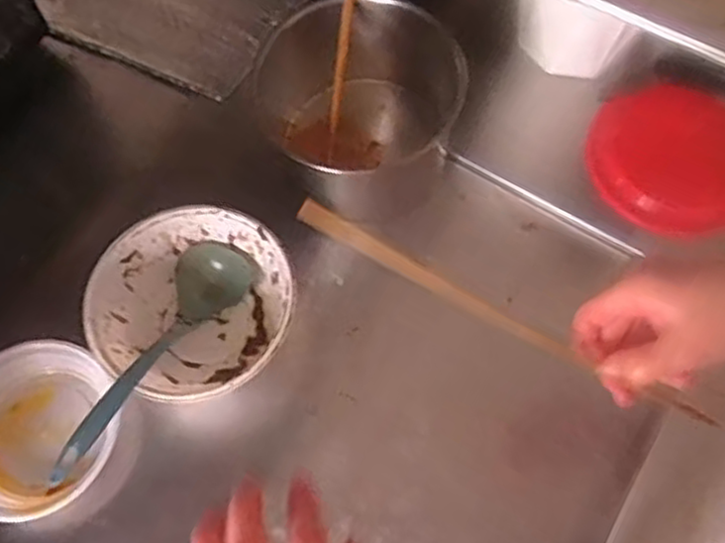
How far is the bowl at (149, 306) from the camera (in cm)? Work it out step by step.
Edge pixels: (82, 303), (293, 303)
Physical span ~ 17.7 cm
Span in pixels = 293 - 82 = 211 px
Focal length ~ 710 px
Depth = focal length * physical span / span in pixels = 710 * 17.7 / 211 = 59.6 cm
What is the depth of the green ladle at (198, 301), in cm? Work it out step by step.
Edge pixels: (258, 266), (49, 481)
Physical span ~ 23.8 cm
Span in pixels = sqrt((258 - 49)**2 + (481 - 266)**2) = 300 px
Depth = focal length * physical span / span in pixels = 710 * 23.8 / 300 = 56.3 cm
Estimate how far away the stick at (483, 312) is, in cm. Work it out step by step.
Edge pixels: (300, 210), (711, 424)
Physical span ~ 27.0 cm
Span in pixels = sqrt((711 - 300)**2 + (424 - 210)**2) = 463 px
Depth = focal length * physical span / span in pixels = 710 * 27.0 / 463 = 41.4 cm
